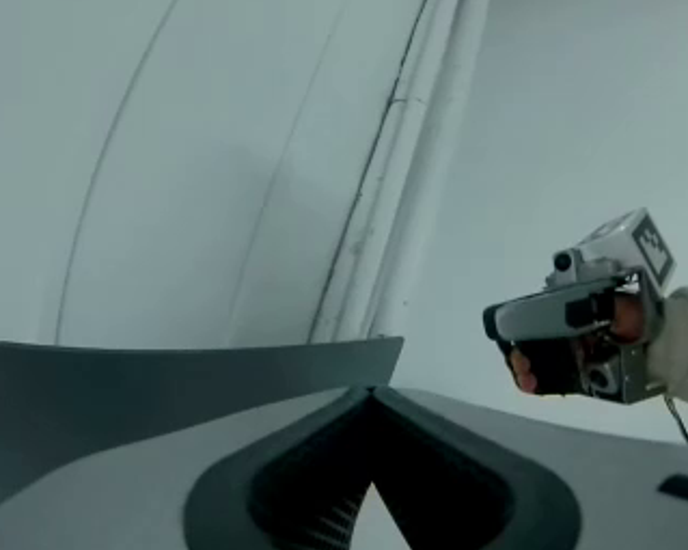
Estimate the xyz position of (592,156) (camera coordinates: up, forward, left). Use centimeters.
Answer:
(37.4, 85.0, -81.1)

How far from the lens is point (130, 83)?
1.044 ft

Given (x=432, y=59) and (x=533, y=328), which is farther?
(x=432, y=59)

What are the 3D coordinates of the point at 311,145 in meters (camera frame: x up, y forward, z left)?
(0.245, 0.587, 0.064)

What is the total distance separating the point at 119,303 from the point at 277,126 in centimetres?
36.6

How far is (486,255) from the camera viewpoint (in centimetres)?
99.0

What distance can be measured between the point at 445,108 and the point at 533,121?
379 millimetres

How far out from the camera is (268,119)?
0.495m

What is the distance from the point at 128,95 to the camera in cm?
32.3

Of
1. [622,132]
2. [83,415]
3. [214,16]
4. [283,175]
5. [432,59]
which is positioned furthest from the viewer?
[622,132]

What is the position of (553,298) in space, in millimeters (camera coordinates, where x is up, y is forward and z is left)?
(-20, 208, -149)

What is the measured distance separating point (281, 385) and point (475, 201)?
0.852 m

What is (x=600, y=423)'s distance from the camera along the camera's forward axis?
2.510 ft

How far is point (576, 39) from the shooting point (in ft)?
2.873

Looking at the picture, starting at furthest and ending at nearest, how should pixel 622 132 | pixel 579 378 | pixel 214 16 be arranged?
pixel 622 132
pixel 214 16
pixel 579 378

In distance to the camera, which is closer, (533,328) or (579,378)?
(533,328)

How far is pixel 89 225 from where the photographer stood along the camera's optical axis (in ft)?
1.125

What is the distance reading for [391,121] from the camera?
700 mm

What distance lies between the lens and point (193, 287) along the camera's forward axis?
490mm

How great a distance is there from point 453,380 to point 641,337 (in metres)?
0.846

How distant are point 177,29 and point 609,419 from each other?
1.310 metres

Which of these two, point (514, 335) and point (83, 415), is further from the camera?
point (83, 415)

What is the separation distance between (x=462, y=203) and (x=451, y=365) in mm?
539
